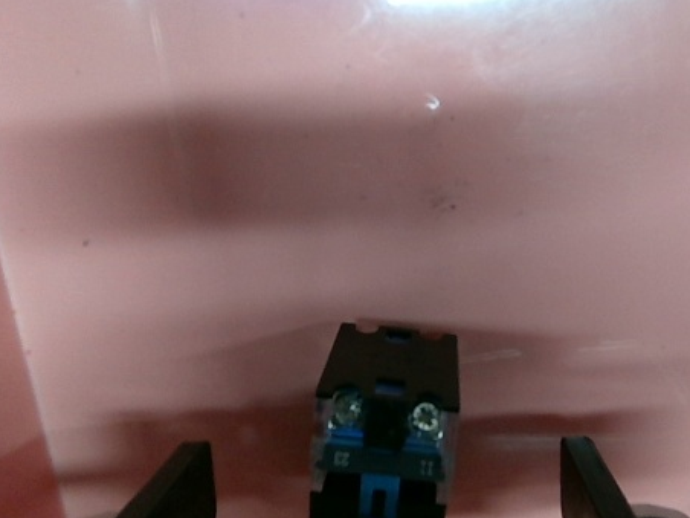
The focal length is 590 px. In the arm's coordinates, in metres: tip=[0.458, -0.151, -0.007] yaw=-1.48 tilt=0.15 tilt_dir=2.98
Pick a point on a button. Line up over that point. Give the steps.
Button: pixel (382, 462)
Spot straight below the gripper: (388, 459)
Gap right in the image ≈ 0.003 m
Gap up in the image ≈ 0.025 m
Image right, in the arm's axes = (cos(yaw), sin(yaw)) = (cos(-1.48), sin(-1.48)) = (0.091, -0.996)
Image up, in the arm's axes = (-sin(yaw), cos(yaw)) = (0.996, 0.091)
Move = gap right * image right + gap up * image up = 0.003 * (0.091, -0.996) + 0.025 * (0.996, 0.091) = (0.025, -0.001) m
Target = tip + move = (0.458, -0.151) + (0.025, -0.001) = (0.483, -0.152) m
Distance to move = sqrt(0.025^2 + (-0.001)^2) = 0.025 m
Already lined up (within 0.02 m)? 0.025 >= 0.02, so no
